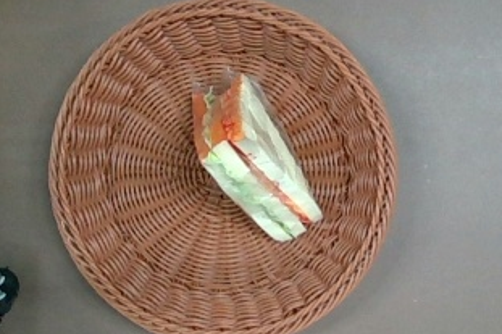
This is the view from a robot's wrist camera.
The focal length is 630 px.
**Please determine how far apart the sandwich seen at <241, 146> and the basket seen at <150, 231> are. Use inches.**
Around 6.4 in, point to point.

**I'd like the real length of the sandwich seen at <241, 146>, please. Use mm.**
148 mm end to end.

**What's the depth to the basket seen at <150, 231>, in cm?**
The camera is 56.7 cm from the basket seen at <150, 231>.

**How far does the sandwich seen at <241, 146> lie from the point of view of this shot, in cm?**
Roughly 44.4 cm.

